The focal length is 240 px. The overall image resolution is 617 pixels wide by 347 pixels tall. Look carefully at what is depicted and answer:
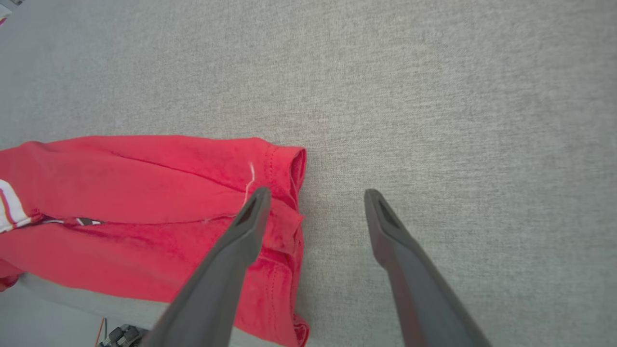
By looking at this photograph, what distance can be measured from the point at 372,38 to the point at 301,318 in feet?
0.594

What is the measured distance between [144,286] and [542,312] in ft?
0.771

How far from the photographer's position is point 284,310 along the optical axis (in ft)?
0.422

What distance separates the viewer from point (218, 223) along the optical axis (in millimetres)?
150

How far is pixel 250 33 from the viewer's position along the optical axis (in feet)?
0.577

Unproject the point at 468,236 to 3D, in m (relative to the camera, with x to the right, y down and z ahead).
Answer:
(0.085, 0.034, 0.123)

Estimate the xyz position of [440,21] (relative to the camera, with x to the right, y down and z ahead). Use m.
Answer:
(0.079, -0.089, 0.138)

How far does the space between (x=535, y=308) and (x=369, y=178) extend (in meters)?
0.104

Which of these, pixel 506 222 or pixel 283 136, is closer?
pixel 506 222

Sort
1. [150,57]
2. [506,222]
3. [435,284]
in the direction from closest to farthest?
1. [435,284]
2. [506,222]
3. [150,57]

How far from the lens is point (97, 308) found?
20.6 cm

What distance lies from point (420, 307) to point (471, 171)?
0.308 feet

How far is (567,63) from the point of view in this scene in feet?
0.383

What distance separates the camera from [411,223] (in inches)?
5.17

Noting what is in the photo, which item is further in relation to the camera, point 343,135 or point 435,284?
point 343,135

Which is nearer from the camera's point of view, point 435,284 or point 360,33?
point 435,284

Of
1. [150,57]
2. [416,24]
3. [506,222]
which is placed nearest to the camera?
[506,222]

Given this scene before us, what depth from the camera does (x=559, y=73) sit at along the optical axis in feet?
0.385

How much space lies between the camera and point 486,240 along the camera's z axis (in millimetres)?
120

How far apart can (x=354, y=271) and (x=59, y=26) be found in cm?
44.4

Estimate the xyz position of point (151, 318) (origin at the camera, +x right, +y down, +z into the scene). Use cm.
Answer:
(-12.1, 11.3, 17.7)

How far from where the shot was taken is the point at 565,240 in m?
0.110

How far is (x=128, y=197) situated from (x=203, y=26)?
0.482 ft
